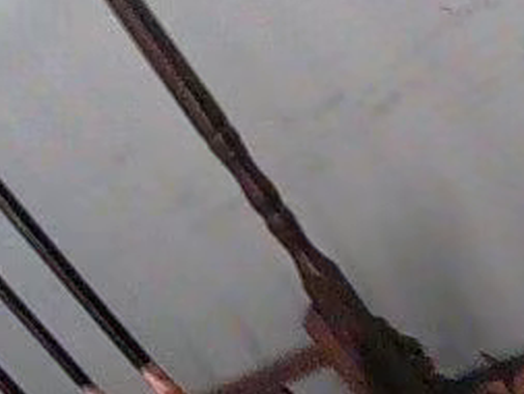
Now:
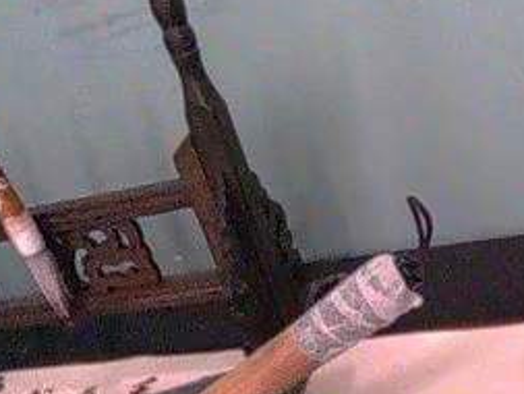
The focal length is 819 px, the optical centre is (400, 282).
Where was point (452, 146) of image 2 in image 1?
out of view
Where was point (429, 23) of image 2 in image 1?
[511, 128]
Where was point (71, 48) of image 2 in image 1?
[206, 239]
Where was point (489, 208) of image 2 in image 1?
out of view
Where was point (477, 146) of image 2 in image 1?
out of view
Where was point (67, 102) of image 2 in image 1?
[214, 286]
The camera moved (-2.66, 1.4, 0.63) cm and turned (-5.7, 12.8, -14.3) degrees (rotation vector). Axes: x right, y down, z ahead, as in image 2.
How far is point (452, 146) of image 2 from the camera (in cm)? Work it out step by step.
In image 1: out of view, so can't triangulate
Estimated depth ≈ 43.5 cm
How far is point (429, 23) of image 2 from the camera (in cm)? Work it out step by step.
In image 1: (511, 128)
Lens distortion: small
Corrected for the turn = (511, 128) rotated by (5.7, -12.8, 14.3) degrees = (375, 54)
Parallax in x = 375 − 429 = -54 px
Pixels from centre = 375 − 400 = -25 px
Depth = (focal length × move right − pixels from centre × move ahead) / parallax = (819 × (-2.66) − (-25) × 0.63) / (-54) = (-2178.54 − (-15.75)) / (-54) = -2162.79 / (-54) = 40.1 cm
